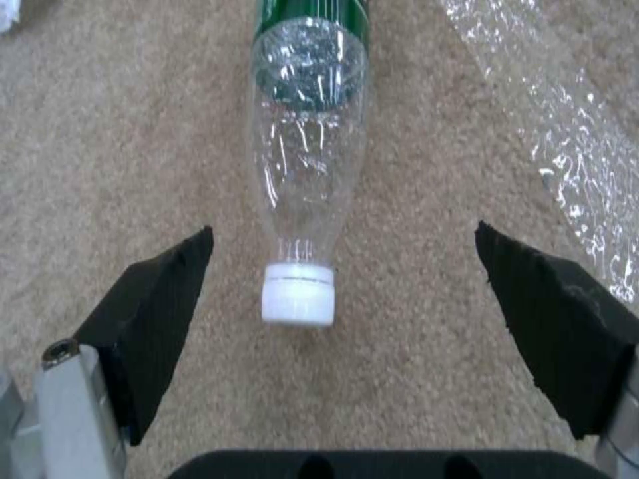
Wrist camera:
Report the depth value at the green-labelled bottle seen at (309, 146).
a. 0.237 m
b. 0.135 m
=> b
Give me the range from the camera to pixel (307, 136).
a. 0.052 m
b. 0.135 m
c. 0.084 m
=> b
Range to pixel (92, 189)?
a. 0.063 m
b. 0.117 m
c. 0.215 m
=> c
